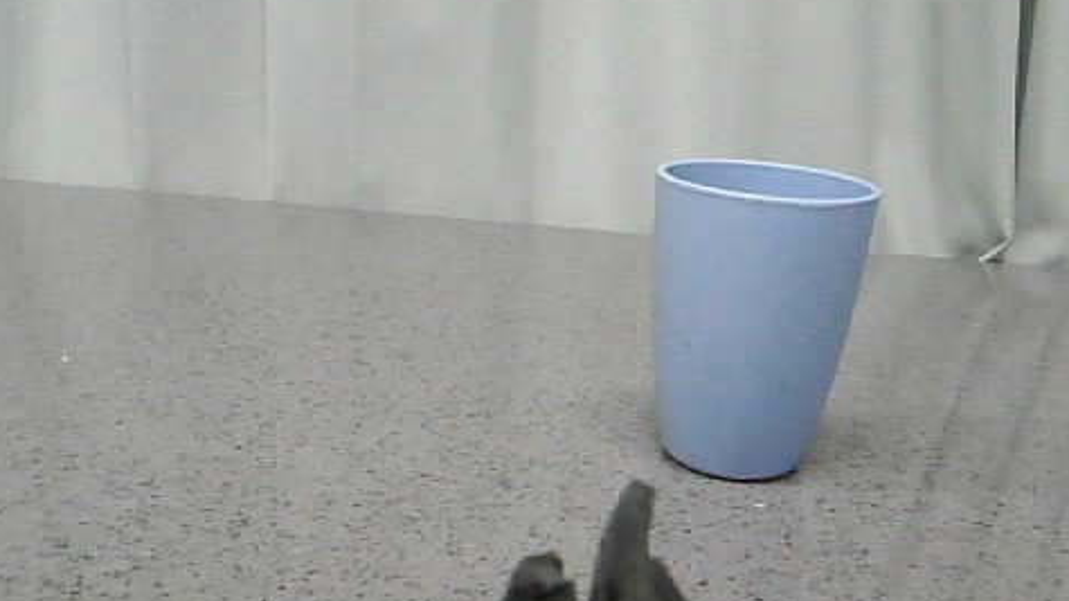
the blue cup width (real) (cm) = 7
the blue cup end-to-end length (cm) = 12
